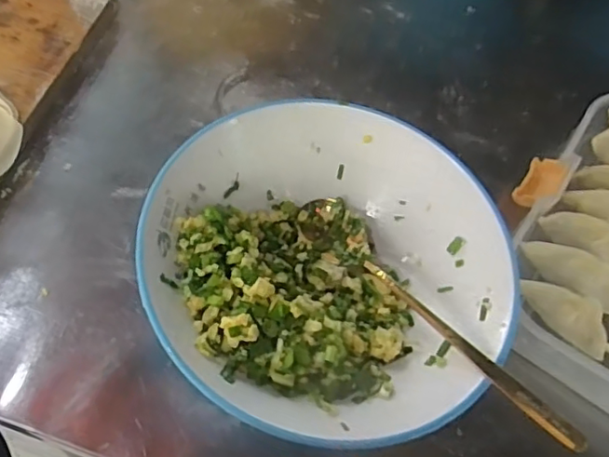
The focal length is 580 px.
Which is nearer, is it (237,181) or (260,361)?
(260,361)

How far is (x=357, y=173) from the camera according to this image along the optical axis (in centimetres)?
37.6

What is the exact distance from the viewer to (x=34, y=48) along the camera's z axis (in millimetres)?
415

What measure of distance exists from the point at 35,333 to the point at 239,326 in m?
0.14

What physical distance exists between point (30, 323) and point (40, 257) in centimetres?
4.4

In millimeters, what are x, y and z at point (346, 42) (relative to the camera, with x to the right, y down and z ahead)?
(33, -159, 498)

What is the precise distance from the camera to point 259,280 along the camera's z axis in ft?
1.01

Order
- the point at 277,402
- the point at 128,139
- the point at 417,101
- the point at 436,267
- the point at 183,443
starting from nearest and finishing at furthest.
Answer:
1. the point at 277,402
2. the point at 183,443
3. the point at 436,267
4. the point at 128,139
5. the point at 417,101

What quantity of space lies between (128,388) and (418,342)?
165 millimetres

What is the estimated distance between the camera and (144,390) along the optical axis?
32.7cm

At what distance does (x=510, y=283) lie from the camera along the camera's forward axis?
323 millimetres

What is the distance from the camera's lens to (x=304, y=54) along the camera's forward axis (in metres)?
0.48

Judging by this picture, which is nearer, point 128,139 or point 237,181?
point 237,181

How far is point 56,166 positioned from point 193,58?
14.8 cm

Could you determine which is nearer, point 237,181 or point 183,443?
point 183,443

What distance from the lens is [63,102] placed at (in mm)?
420

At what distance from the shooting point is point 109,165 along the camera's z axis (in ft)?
1.30

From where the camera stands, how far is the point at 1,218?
1.190 ft

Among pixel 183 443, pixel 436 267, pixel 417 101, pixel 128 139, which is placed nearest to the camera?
pixel 183 443

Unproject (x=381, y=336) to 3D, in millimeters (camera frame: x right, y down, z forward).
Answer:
(39, 58, 324)

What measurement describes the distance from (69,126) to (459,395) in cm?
31.4

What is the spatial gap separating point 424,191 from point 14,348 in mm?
264

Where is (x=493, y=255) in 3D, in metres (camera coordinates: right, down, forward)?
(0.099, 0.014, 0.335)
